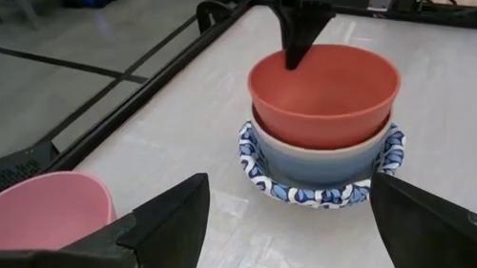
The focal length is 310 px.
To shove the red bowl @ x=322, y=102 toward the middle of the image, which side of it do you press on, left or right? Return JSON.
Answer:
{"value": "right"}
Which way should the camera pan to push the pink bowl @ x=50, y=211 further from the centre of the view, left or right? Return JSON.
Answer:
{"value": "right"}
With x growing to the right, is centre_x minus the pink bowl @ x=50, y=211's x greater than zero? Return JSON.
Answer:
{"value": "yes"}
